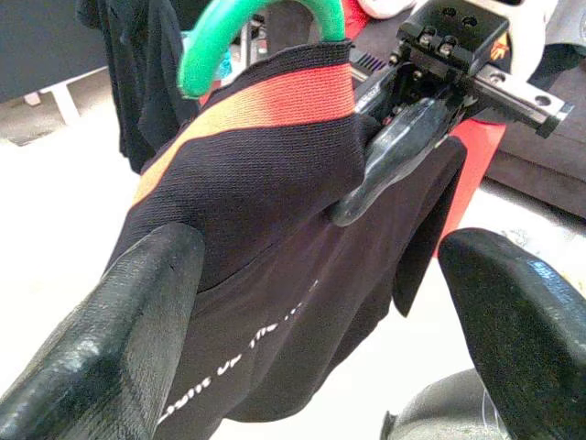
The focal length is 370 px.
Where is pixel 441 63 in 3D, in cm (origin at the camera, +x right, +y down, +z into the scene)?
(6.8, -7.2, 17.3)

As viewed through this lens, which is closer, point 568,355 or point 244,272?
point 568,355

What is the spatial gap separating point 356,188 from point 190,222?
0.077 metres

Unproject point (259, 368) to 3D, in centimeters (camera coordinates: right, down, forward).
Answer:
(-2.3, 9.3, 23.0)

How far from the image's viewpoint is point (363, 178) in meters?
0.156

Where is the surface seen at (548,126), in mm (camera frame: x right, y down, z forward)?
(110, -40, 161)

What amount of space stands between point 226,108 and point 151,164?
1.44 inches

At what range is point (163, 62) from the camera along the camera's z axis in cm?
70.7

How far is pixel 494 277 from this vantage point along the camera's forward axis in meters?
0.077

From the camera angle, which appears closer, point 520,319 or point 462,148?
point 520,319

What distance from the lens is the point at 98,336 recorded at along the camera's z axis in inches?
2.20

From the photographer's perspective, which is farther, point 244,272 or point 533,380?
point 244,272

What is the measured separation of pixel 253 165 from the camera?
11.8 cm

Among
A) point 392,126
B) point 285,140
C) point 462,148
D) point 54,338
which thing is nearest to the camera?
point 54,338

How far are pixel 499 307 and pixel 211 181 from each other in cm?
8.3

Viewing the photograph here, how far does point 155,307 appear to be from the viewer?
0.067 metres

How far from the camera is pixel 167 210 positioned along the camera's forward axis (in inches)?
4.19

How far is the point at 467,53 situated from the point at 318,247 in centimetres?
11.3

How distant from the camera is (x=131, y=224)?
105 mm

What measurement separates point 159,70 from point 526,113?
2.372ft

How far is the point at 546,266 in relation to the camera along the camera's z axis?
0.242 feet

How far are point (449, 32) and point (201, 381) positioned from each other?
0.648 ft

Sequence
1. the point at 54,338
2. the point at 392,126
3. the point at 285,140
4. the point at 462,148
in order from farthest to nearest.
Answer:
the point at 462,148 → the point at 392,126 → the point at 285,140 → the point at 54,338
